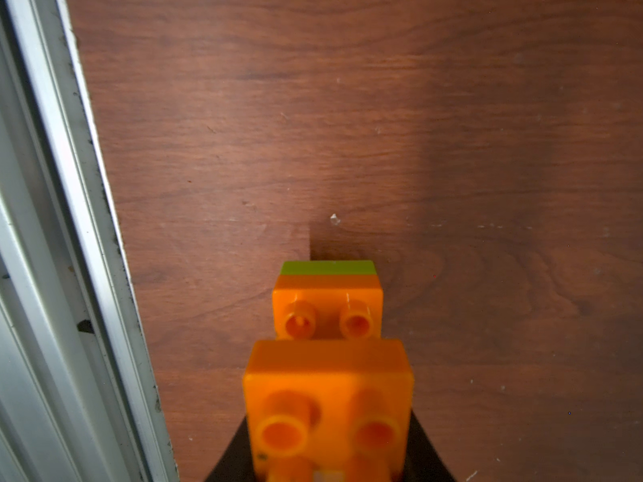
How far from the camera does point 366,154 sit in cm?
9.9

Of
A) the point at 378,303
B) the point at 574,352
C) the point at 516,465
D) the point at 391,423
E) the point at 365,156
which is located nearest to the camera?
the point at 391,423

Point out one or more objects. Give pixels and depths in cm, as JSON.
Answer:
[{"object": "aluminium rail", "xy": [64, 250], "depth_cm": 12.6}]

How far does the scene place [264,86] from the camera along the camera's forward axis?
0.092 meters

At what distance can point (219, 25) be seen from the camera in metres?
0.086

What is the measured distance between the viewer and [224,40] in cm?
8.8

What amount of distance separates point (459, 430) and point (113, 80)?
21.9 centimetres

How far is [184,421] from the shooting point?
0.152 metres

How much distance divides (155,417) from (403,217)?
0.567 feet

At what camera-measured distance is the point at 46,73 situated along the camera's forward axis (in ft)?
0.335

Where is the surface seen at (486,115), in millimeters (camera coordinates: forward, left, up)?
(94, -59, 42)

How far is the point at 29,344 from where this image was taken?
13.5cm

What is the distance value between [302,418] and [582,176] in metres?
0.129

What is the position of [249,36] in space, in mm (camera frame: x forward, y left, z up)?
(87, 23, 61)

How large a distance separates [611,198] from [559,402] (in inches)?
4.18

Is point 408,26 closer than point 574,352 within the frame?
Yes

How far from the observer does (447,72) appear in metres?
0.089

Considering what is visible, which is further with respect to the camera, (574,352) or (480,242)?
(574,352)
